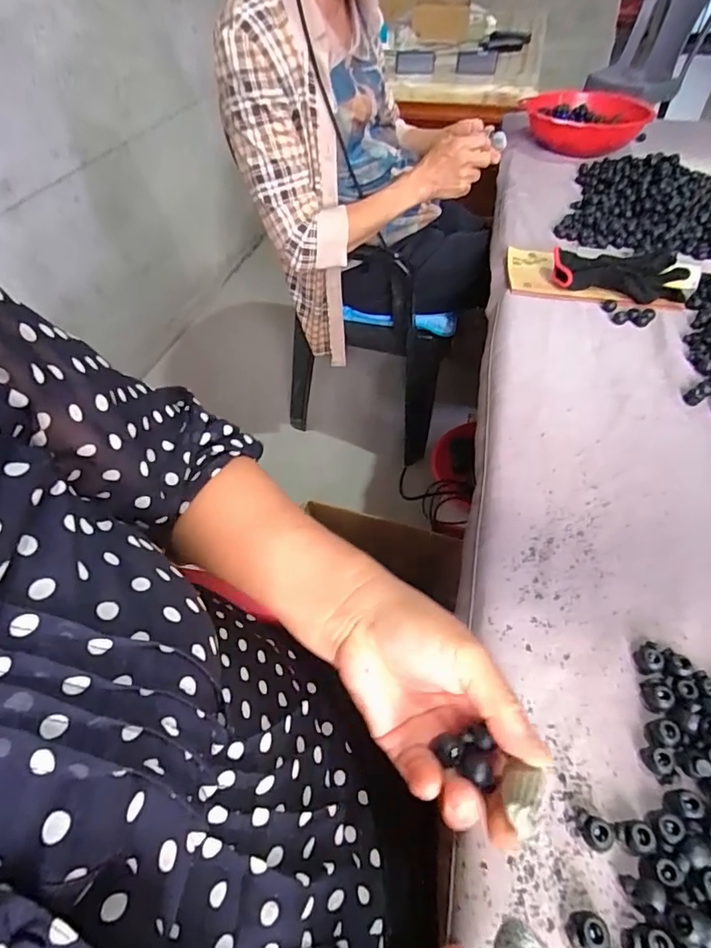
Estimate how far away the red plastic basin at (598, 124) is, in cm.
104.2
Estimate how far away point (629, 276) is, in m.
0.613
